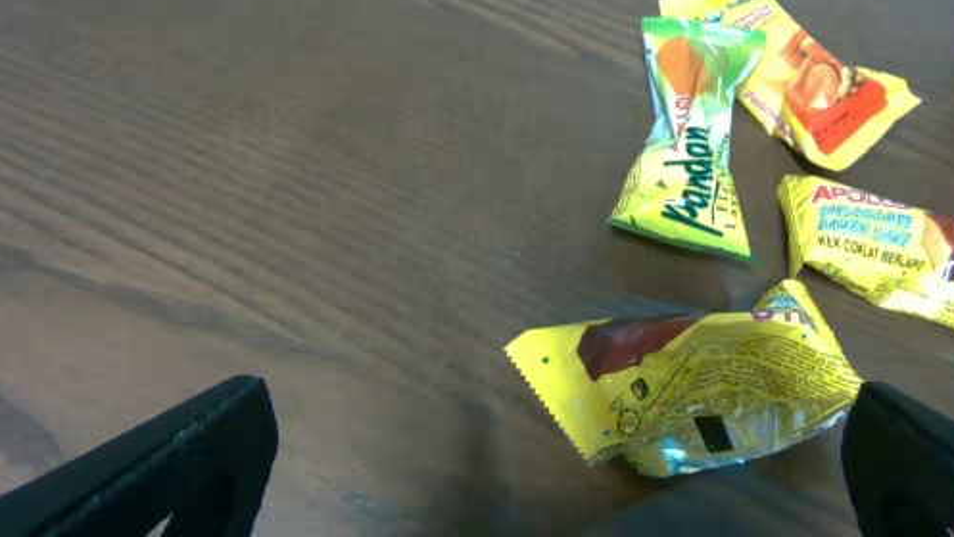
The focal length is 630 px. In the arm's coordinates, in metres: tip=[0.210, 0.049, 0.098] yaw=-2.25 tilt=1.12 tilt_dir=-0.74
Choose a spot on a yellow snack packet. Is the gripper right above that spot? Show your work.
Yellow snack packet: at (693, 392)
Where the gripper would land: (499, 535)
Gap right in the picture ≈ 0.053 m
Gap up in the picture ≈ 0.034 m
Picture right, in the arm's axes = (cos(yaw), sin(yaw)) = (cos(-2.25), sin(-2.25)) = (-0.628, -0.778)
Picture up, in the arm's axes = (-sin(yaw), cos(yaw)) = (0.778, -0.628)
Move = gap right × picture right + gap up × picture up = 0.053 × (-0.628, -0.778) + 0.034 × (0.778, -0.628) = (-0.007, -0.063) m
Goal = tip + move = (0.210, 0.049) + (-0.007, -0.063) = (0.203, -0.014) m
Distance to move = √((-0.007)² + (-0.063)²) = 0.063 m
Lined up (within 0.02 m)? 0.063 ≥ 0.02, so no
